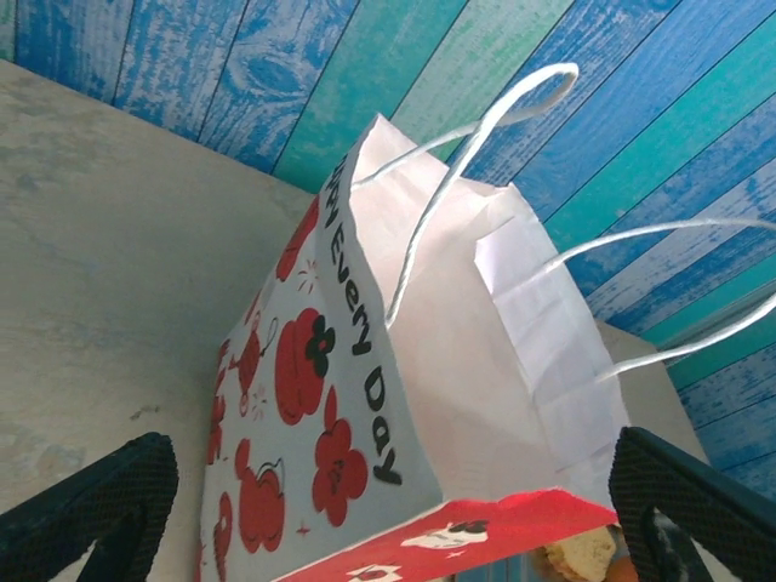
the bag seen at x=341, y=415 depth value	19 centimetres
the bag left or right of hand	Left
